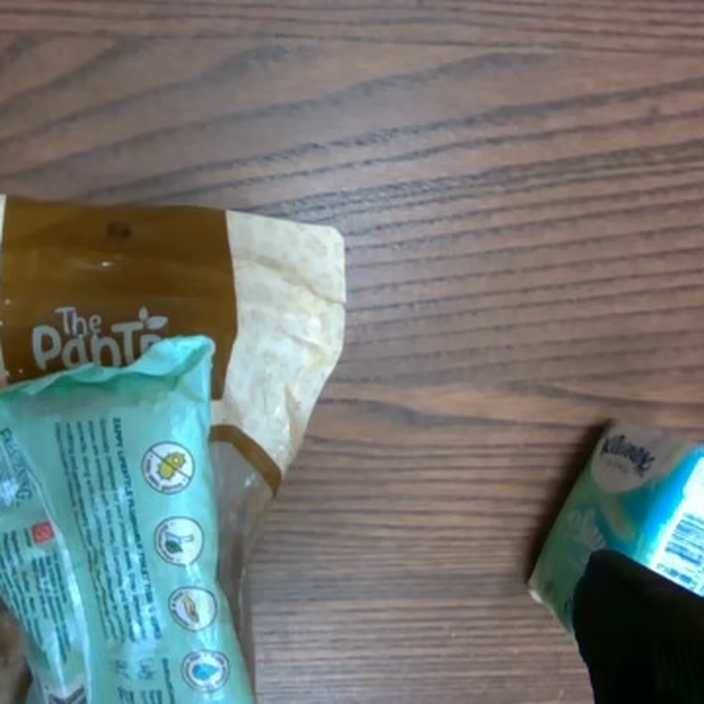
Question: A tool is carried from the green packet at (75, 450) straight over to the barcode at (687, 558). Does it head left or right in the picture?
A: right
B: left
Answer: A

Question: With pixel x growing to the right, is the x of the green packet at (75, 450) minus the x of the barcode positive or negative?
A: negative
B: positive
Answer: A

